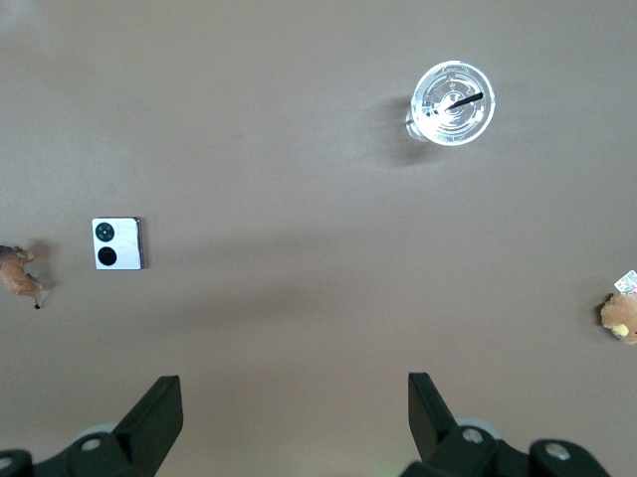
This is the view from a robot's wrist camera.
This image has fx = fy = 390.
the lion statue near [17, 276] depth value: 62.3 cm.
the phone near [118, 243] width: 8.1 cm.
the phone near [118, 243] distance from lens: 62.3 cm.
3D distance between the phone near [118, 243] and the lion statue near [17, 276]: 17.5 cm.
